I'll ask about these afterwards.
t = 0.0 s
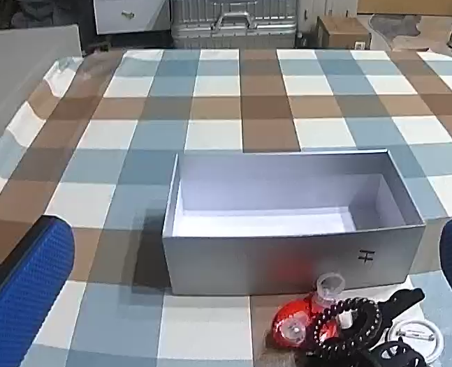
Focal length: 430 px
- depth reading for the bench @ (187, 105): 55.2cm
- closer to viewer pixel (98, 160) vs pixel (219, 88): pixel (98, 160)
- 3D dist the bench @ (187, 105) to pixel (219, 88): 6.6cm
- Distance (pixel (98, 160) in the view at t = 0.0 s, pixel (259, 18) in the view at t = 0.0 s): 123.5cm
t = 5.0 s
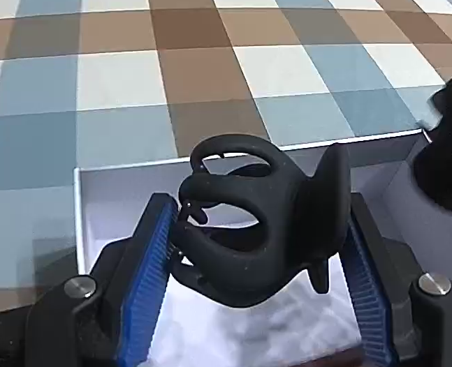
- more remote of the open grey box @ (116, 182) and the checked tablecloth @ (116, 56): the checked tablecloth
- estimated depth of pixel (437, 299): 7.4cm
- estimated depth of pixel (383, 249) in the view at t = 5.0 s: 9.2cm
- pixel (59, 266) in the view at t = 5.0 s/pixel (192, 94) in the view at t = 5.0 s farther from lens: pixel (192, 94) in the view at t = 5.0 s
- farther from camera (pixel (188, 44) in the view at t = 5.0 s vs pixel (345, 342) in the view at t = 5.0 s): pixel (188, 44) in the view at t = 5.0 s
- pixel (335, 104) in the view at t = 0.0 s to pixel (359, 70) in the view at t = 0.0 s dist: 12.2cm
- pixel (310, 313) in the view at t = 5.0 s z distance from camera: 21.7cm
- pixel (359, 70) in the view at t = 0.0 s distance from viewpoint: 62.8cm
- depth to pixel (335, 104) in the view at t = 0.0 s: 54.9cm
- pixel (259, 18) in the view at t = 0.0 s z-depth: 151.3cm
